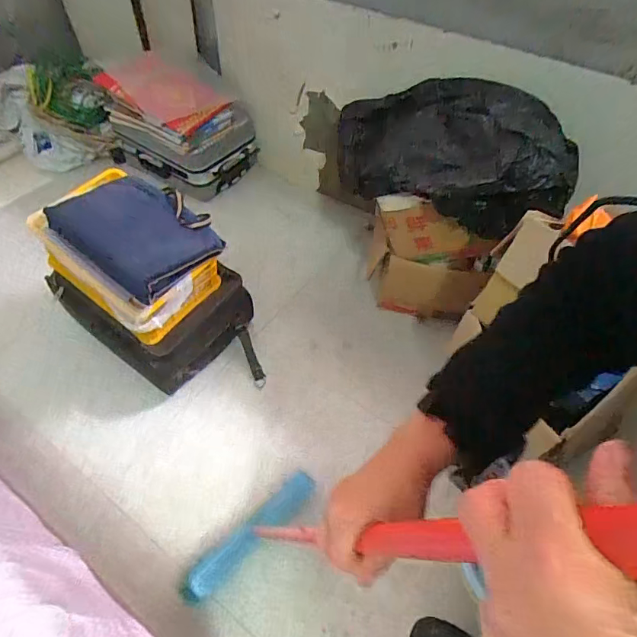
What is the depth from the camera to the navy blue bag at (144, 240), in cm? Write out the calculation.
Edges: (47, 205), (156, 298)
True span across the view ≈ 35.8 cm
Span in pixels = √((156 - 47)² + (298 - 205)²) = 143 px
Focal length ≈ 450 px
Depth = focal length × true span / span in pixels = 450 × 35.8 / 143 = 112.7 cm
